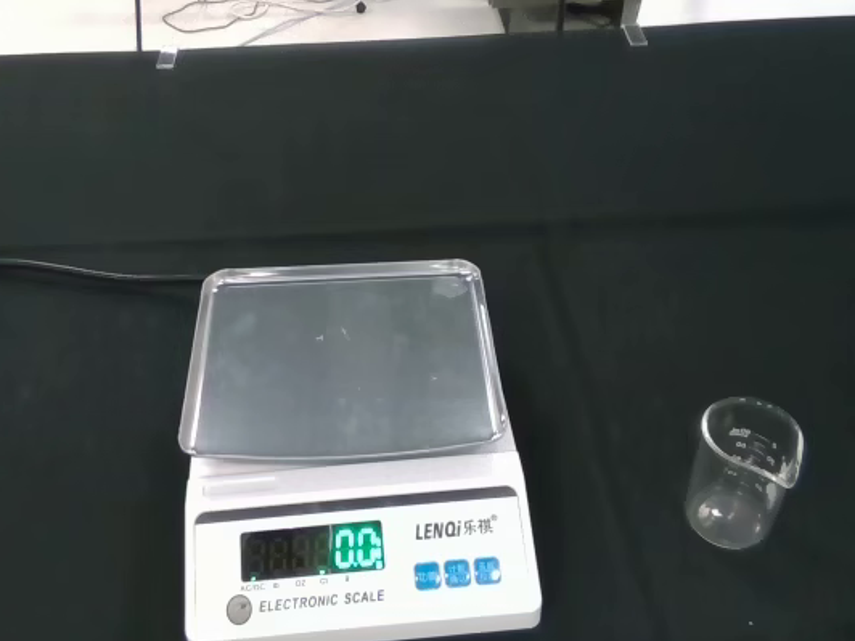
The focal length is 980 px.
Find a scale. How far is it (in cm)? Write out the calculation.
Location: (357, 502)
Opposite edges: (191, 464), (514, 447)
Size in pixels = √((514 − 191)² + (464 − 447)²) = 323 px
Physical size ≈ 18.3 cm
Depth = focal length × physical size ÷ size in pixels = 980 × 18.3 ÷ 323 = 55.5 cm
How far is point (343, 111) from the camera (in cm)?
94.3
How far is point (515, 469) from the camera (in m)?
0.55
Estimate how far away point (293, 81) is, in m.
0.99
